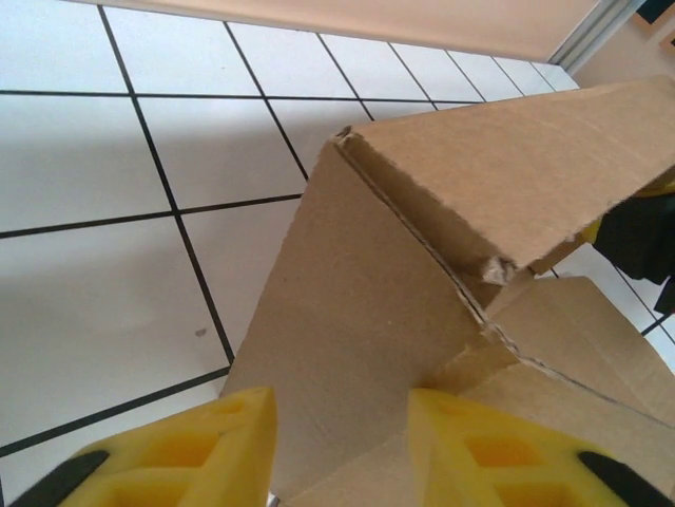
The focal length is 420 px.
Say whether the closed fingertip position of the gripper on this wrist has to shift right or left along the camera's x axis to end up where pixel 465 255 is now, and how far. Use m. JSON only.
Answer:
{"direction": "right", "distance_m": 0.023}

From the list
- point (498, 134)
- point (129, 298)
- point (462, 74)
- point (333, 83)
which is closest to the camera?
point (498, 134)

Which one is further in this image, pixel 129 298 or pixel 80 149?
pixel 80 149

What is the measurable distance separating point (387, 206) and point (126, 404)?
0.164m

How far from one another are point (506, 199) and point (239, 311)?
17.6cm

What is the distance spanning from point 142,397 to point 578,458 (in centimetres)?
18.2

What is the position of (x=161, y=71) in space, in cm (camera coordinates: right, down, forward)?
(-12.8, -13.6, 30.5)

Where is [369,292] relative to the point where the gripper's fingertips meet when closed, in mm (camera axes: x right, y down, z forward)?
(6, -26, 3)

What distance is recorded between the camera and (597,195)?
0.101m

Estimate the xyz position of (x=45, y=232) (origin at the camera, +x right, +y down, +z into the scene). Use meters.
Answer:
(-0.148, -0.012, 0.211)

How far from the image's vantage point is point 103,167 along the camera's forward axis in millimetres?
244

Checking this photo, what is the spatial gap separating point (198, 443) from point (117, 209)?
19.9 cm

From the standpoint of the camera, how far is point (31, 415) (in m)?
0.170

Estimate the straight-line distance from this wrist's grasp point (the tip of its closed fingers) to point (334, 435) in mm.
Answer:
36

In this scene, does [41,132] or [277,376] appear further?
[41,132]

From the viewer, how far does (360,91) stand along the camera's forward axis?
0.402 metres

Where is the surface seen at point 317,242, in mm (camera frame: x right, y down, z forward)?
(-4, -3, 103)

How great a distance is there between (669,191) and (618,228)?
0.035 metres

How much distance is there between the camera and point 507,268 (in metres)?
0.072

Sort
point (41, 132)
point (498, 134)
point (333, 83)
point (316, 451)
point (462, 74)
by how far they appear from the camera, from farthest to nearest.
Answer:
point (462, 74), point (333, 83), point (41, 132), point (316, 451), point (498, 134)

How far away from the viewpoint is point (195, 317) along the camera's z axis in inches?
8.66

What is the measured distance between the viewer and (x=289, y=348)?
127 millimetres

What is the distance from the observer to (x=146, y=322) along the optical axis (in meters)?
0.208

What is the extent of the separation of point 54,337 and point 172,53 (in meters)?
0.235

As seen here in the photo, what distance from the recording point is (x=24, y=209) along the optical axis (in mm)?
213

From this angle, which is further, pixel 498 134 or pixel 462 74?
pixel 462 74

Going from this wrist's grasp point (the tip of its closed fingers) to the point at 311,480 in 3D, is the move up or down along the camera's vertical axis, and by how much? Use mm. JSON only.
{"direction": "down", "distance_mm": 45}
